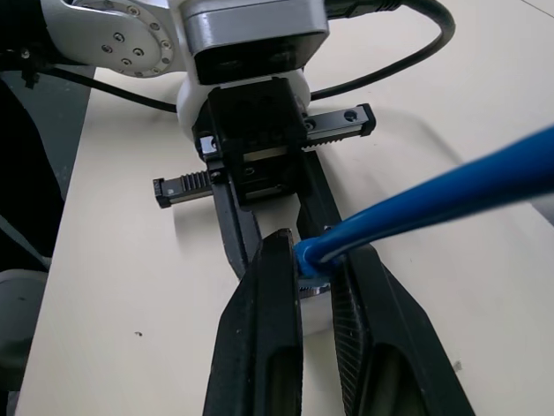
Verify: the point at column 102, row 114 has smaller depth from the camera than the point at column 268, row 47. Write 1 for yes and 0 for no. 0
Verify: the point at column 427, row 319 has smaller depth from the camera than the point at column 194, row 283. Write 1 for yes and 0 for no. 1
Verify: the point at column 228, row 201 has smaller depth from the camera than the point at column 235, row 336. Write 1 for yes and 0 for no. 0
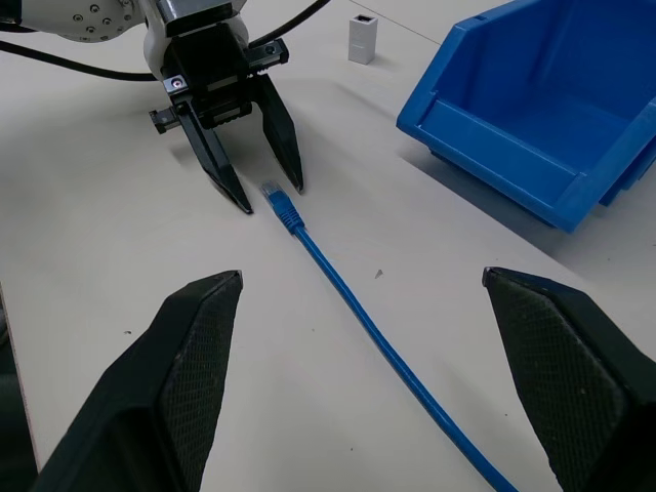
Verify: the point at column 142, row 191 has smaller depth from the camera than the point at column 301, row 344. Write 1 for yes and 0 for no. 0
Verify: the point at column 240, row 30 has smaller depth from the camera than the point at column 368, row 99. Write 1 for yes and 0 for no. 1
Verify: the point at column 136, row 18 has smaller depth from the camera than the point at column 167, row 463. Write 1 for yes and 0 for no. 0
